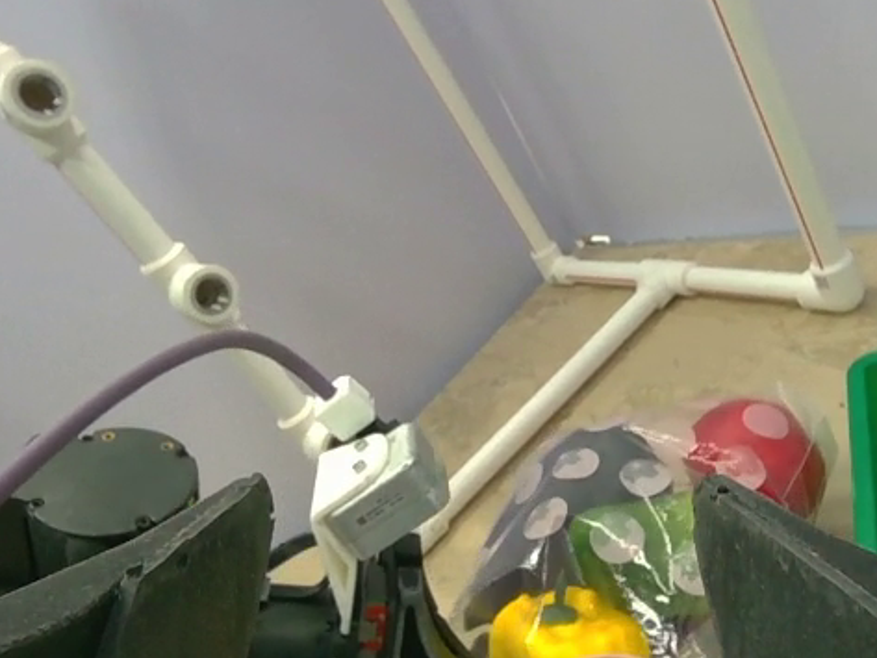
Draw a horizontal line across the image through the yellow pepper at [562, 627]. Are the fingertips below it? No.
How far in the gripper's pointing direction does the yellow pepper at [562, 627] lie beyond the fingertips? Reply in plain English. In the pointing direction, the distance still to close between the jaws and the yellow pepper at [562, 627] is 0.082 m.
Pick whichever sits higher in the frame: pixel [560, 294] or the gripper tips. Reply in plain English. In the frame, pixel [560, 294] appears higher than the gripper tips.
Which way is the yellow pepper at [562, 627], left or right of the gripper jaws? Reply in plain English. With the gripper as reference, the yellow pepper at [562, 627] sits to the right.
